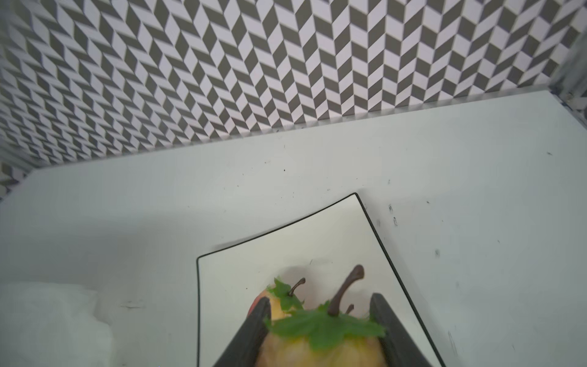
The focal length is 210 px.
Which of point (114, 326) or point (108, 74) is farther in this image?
point (108, 74)

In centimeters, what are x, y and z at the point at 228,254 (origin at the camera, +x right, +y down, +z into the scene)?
(-10.2, 8.1, 26.7)

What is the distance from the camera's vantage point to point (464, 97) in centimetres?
34.3

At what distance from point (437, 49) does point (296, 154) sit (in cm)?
24.9

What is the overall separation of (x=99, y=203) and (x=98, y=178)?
0.268 ft

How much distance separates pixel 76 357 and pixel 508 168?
55.0 cm

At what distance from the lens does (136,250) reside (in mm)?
304

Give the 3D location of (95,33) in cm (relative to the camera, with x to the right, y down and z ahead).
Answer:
(-30.7, -21.1, 29.9)

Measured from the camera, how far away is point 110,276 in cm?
28.9

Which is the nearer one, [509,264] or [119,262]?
[509,264]

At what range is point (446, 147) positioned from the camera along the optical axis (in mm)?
289

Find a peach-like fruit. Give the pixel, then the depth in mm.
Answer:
[317,349], 70 mm

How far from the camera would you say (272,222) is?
11.03 inches

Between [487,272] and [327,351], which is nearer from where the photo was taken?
[327,351]

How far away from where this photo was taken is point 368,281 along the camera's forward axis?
0.704ft

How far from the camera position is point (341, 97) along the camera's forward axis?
35.7 cm

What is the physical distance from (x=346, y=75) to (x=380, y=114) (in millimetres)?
88

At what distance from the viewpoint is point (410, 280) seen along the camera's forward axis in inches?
8.24
